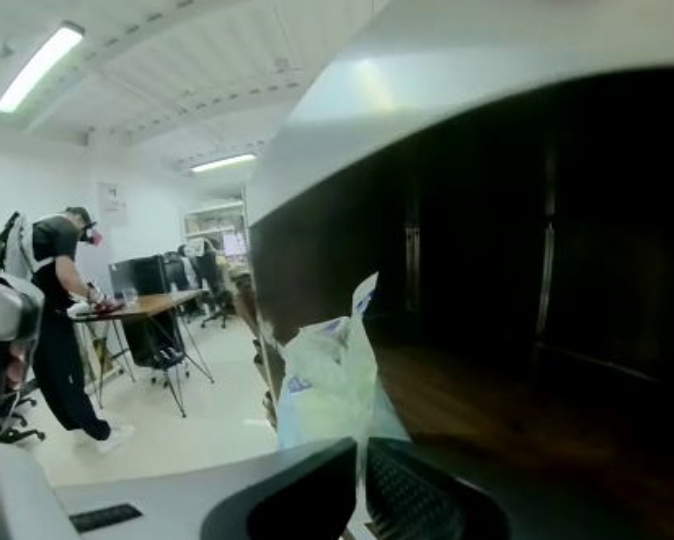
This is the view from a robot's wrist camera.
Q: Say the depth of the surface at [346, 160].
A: Approximately 153 mm.
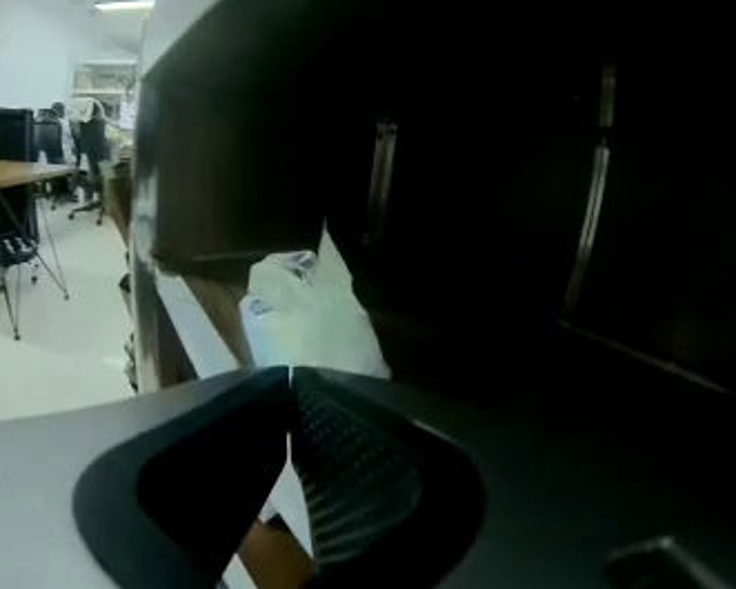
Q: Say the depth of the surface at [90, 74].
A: Approximately 2323 mm.
